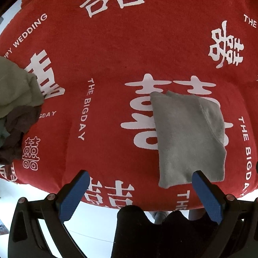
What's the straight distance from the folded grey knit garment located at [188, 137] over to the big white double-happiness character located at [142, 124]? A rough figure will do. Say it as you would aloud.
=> sixteen centimetres
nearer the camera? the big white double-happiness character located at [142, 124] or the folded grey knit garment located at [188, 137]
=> the folded grey knit garment
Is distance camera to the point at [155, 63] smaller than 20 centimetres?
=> no
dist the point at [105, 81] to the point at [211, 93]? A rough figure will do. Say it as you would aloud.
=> forty-five centimetres
